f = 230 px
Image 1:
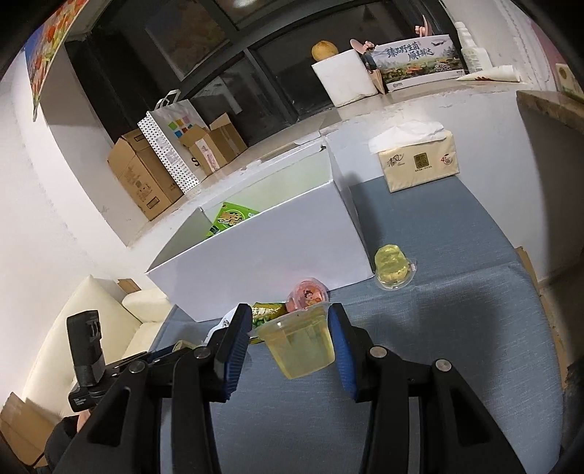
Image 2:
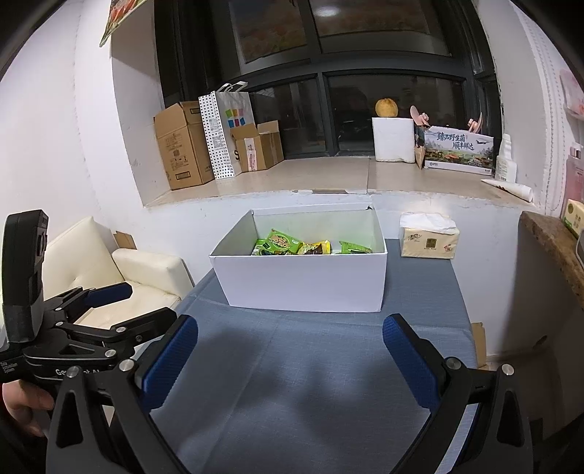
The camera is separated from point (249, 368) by 30.3 cm.
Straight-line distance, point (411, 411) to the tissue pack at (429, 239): 35.2 cm.
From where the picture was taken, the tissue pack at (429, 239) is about 41.8 cm away.
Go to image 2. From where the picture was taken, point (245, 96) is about 91.9 cm away.
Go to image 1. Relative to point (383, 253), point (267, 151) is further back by 29.9 cm.
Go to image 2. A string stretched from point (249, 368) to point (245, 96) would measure 115.0 cm.
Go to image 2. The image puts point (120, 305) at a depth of 86.4 cm.
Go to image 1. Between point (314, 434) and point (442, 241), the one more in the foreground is point (314, 434).
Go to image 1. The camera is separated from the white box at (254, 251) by 22.5 cm.
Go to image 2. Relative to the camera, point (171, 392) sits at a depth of 26.5 cm.
